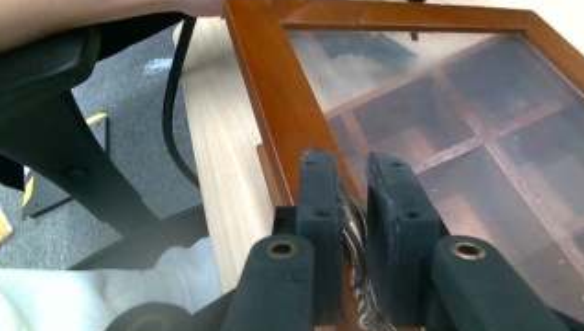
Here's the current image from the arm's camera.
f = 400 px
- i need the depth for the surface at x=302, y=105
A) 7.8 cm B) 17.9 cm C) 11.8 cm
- B)
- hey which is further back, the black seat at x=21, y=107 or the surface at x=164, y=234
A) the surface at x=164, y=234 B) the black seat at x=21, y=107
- A)
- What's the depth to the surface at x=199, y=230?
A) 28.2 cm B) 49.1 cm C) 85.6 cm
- B)
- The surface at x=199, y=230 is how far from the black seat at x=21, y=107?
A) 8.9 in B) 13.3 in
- A)
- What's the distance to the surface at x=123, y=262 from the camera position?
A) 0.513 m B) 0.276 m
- A)
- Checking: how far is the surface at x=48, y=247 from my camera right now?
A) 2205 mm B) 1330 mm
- B)
